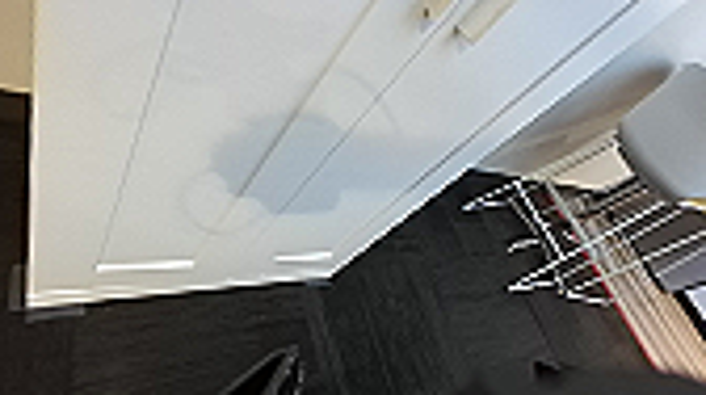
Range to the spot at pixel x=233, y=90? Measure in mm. 479 millimeters
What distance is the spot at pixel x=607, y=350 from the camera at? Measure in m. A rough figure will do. 2.09 meters
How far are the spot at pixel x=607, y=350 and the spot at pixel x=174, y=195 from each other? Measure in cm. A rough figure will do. 241 centimeters
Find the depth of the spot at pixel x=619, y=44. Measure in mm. 619 millimeters
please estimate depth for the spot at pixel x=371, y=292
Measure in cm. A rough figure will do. 137 centimeters
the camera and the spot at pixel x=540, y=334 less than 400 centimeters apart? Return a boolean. True
